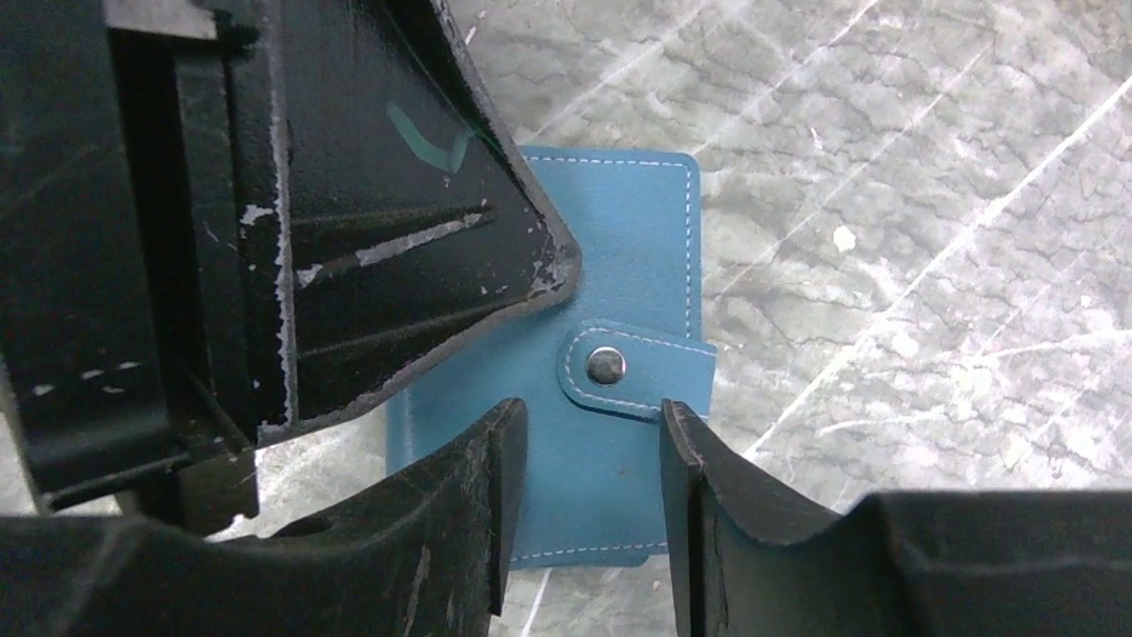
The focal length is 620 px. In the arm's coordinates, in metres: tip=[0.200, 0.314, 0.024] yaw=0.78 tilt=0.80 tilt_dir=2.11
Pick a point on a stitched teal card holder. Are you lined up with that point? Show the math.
Stitched teal card holder: pixel (624, 193)
Going straight down, the gripper lands at: (589, 414)
Offset right in the picture ≈ 0.010 m
Offset up in the picture ≈ 0.055 m
Picture right, in the arm's axes = (cos(yaw), sin(yaw)) = (cos(0.78), sin(0.78)) = (0.711, 0.703)
Picture up, in the arm's axes = (-sin(yaw), cos(yaw)) = (-0.703, 0.711)
Move = offset right × picture right + offset up × picture up = 0.010 × (0.711, 0.703) + 0.055 × (-0.703, 0.711) = (-0.032, 0.046) m
Goal = tip + move = (0.200, 0.314) + (-0.032, 0.046) = (0.168, 0.360) m
Distance to move = √((-0.032)² + 0.046²) = 0.056 m
Lined up (within 0.02 m)? 0.056 ≥ 0.02, so no
